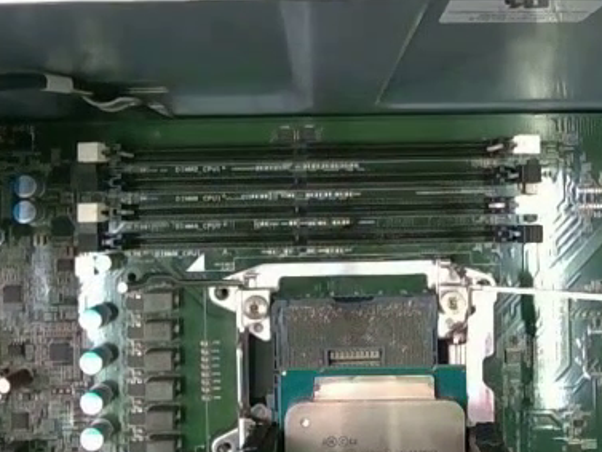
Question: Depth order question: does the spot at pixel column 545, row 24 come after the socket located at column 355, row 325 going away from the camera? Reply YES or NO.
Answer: NO

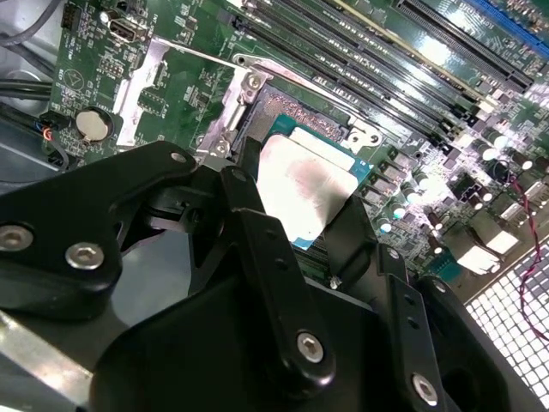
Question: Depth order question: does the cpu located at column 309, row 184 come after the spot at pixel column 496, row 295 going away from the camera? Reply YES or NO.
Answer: NO

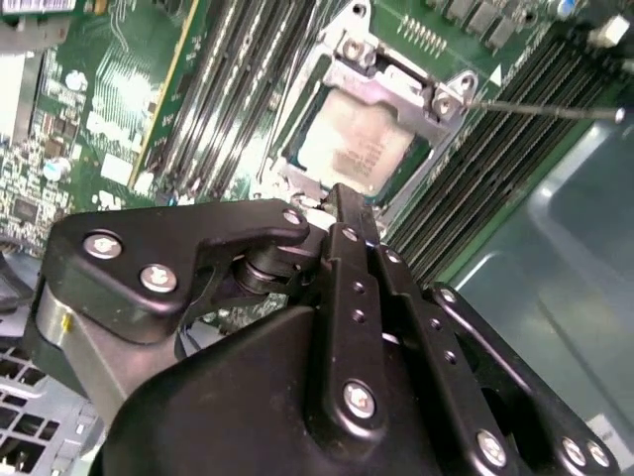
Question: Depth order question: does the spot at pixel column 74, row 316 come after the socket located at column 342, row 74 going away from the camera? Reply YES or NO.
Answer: NO

